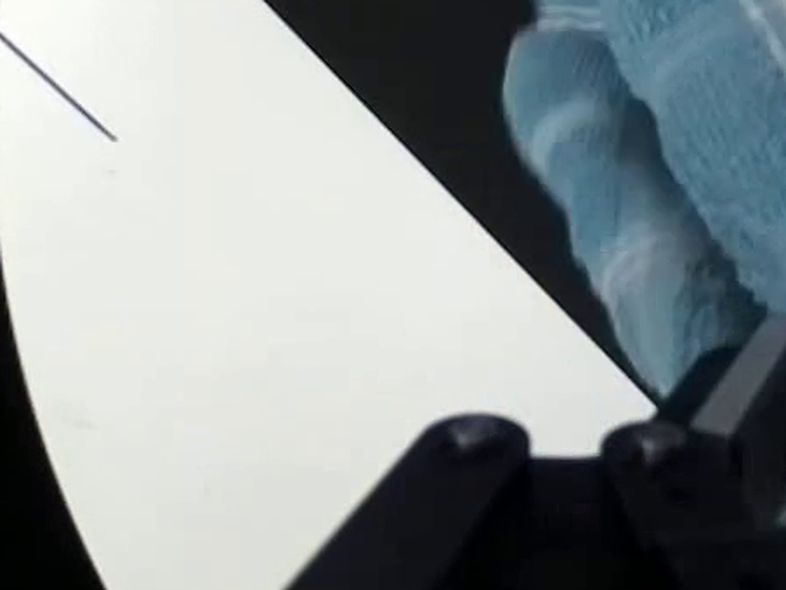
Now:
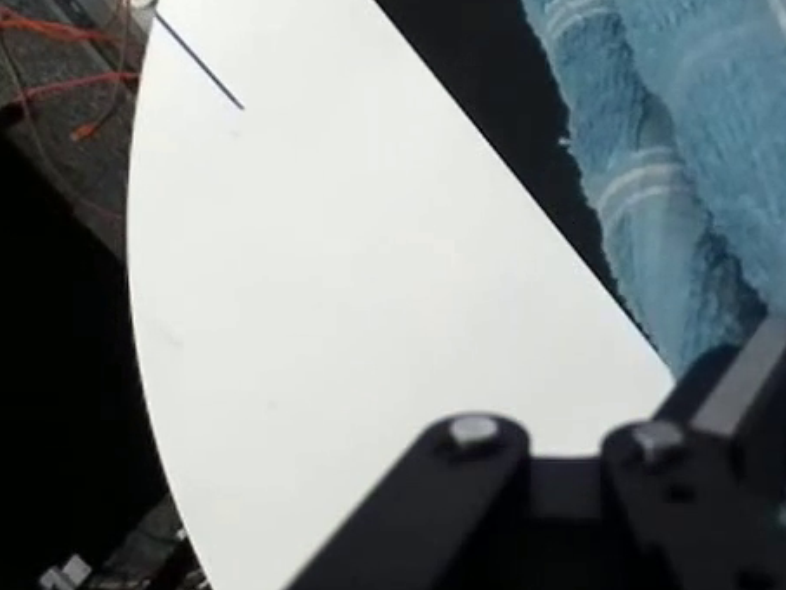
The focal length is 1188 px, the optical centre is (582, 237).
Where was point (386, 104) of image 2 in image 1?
[288, 123]
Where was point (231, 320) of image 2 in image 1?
[143, 396]
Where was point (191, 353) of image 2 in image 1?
[104, 436]
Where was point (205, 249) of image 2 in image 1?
[100, 313]
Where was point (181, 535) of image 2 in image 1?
hidden
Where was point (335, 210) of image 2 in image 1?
[246, 258]
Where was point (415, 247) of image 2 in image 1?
[347, 297]
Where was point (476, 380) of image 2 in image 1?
hidden
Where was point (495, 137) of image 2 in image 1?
[428, 155]
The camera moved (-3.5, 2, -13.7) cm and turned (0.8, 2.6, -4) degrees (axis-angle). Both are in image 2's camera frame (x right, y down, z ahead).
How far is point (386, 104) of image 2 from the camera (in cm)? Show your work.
In image 1: (288, 123)
Lens distortion: small
Corrected for the turn = (288, 123) rotated by (-0.8, -2.6, 4) degrees = (239, 116)
Disparity in x = 239 - 386 = -147 px
Pixels from centre = 239 - 582 = -343 px
Depth = (focal length * move right - pixels from centre * move ahead) / disparity = (1188 * (-3.5) - (-343) * (-13.7)) / (-147) = (-4158 - 4699.1) / (-147) = -8857.1 / (-147) = 60.3 cm
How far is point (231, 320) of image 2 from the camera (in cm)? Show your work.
In image 1: (143, 396)
Lens distortion: small
Corrected for the turn = (143, 396) rotated by (-0.8, -2.6, 4) degrees = (69, 382)
Disparity in x = 69 - 231 = -162 px
Pixels from centre = 69 - 582 = -513 px
Depth = (focal length * move right - pixels from centre * move ahead) / disparity = (1188 * (-3.5) - (-513) * (-13.7)) / (-162) = (-4158 - 7028.1) / (-162) = -11186.1 / (-162) = 69.0 cm
